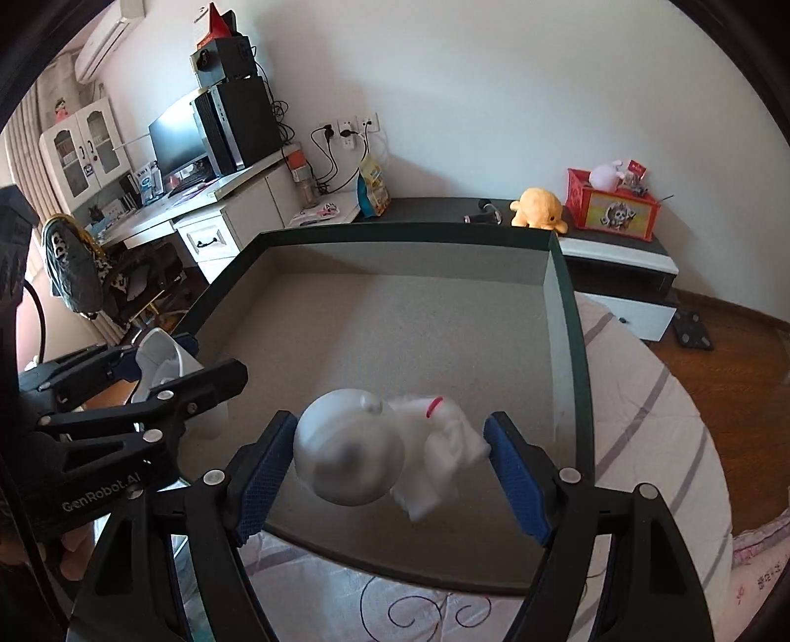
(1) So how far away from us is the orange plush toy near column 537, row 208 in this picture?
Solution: About 79.4 cm.
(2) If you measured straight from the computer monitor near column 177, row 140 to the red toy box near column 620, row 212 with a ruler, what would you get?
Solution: About 192.5 cm.
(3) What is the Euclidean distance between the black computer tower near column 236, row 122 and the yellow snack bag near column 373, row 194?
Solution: About 60.3 cm.
